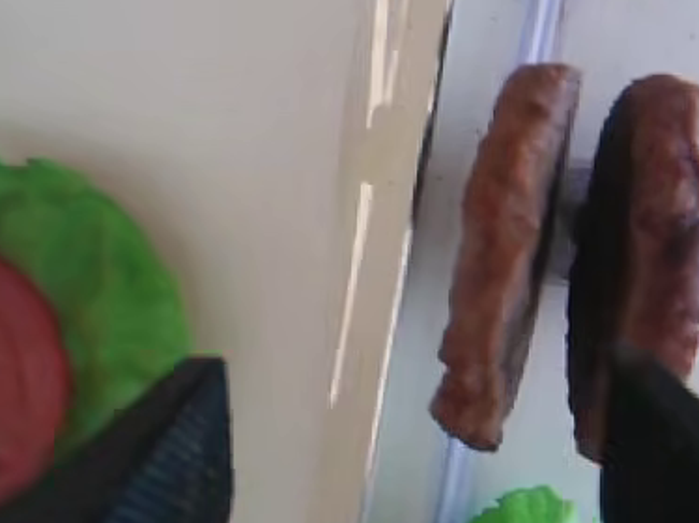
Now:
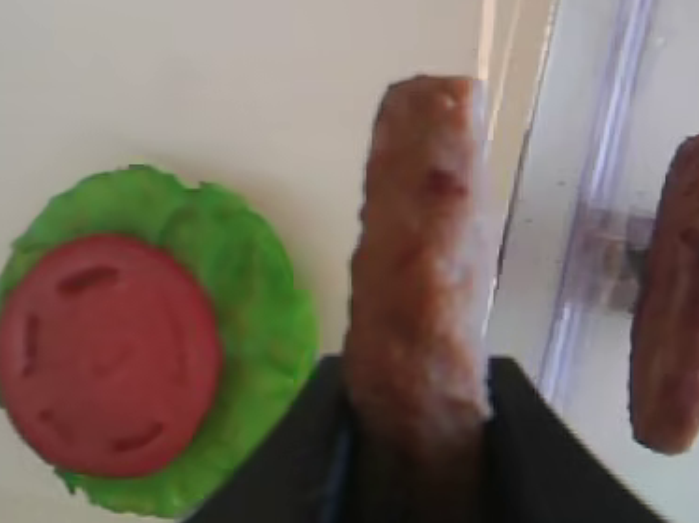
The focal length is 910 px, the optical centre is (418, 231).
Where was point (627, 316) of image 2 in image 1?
[561, 284]
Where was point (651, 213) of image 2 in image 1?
[586, 162]
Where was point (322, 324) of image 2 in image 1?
[195, 322]
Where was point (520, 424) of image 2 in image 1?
on the gripper
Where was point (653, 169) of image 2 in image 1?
[586, 112]
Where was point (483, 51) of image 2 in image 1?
out of view
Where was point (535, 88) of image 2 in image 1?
[441, 19]
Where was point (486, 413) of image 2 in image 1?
on the gripper
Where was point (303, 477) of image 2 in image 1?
on the gripper
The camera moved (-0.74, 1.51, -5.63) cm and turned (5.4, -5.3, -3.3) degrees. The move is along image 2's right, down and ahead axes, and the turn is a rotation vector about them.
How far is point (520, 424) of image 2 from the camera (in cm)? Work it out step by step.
Same point in image 1: it moves with the camera, so can't triangulate
Depth ≈ 9.8 cm
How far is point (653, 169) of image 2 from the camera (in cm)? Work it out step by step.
Same point in image 1: (586, 112)
Lens distortion: small
Corrected for the turn = (586, 112) rotated by (-5.4, 5.3, 3.3) degrees = (677, 209)
Disparity in y = 209 - 169 = 40 px
Pixels from centre = 209 - 231 = -22 px
Depth = (focal length × move down - pixels from centre × move ahead) / disparity = (910 × 1.51 - (-22) × (-5.63)) / 40 = (1374.1 - 123.86) / 40 = 1250.24 / 40 = 31.3 cm
